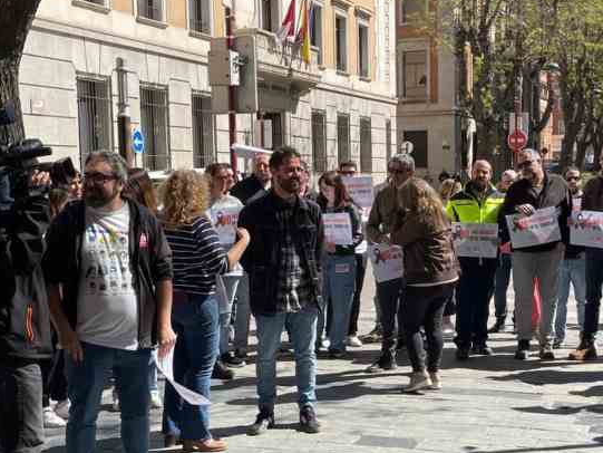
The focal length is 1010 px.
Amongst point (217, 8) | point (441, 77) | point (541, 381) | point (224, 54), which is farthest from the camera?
point (441, 77)

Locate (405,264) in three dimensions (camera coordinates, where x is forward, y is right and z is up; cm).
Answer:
(815, 84, -31)

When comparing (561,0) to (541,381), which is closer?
(541,381)

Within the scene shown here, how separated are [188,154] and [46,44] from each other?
246 inches

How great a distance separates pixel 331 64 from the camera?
38.0m

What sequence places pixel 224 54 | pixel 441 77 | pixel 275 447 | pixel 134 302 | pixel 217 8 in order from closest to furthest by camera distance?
1. pixel 134 302
2. pixel 275 447
3. pixel 224 54
4. pixel 217 8
5. pixel 441 77

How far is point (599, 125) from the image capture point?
5000 cm

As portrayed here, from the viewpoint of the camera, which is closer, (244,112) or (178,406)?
(178,406)

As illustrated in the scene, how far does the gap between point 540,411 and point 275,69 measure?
997 inches

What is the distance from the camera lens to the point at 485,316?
9968mm

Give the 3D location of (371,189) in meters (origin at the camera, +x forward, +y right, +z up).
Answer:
(11.65, 0.81, 0.43)

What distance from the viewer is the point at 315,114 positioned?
3633 cm

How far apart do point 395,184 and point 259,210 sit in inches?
75.0

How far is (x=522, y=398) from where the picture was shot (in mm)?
7920

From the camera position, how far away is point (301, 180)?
7073mm

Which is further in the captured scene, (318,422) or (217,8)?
(217,8)

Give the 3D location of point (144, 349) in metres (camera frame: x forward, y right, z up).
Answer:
(5.42, -0.84, -0.66)

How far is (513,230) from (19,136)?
208 inches

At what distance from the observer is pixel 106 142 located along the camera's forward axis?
24305 mm

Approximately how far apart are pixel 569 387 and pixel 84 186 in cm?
471

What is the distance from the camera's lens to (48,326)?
494cm

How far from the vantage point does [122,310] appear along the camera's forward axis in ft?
17.4

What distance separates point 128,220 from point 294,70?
28.2 m
